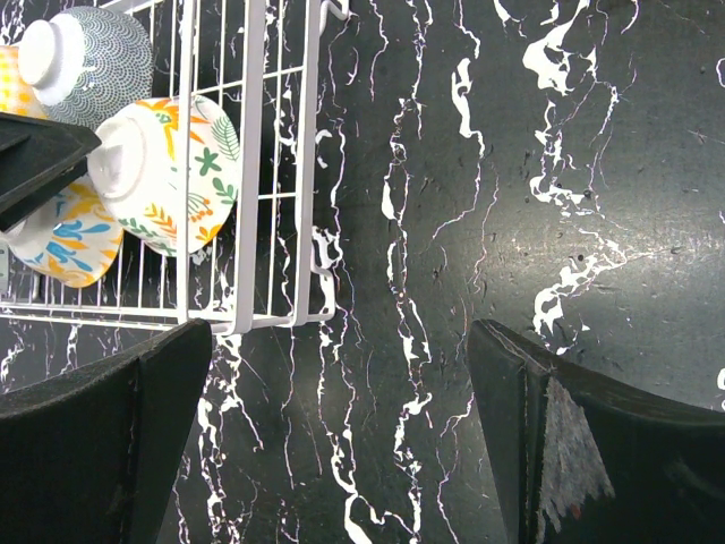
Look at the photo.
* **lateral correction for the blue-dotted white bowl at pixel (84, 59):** left 193 millimetres
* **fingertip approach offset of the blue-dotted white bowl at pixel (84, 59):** 251 millimetres
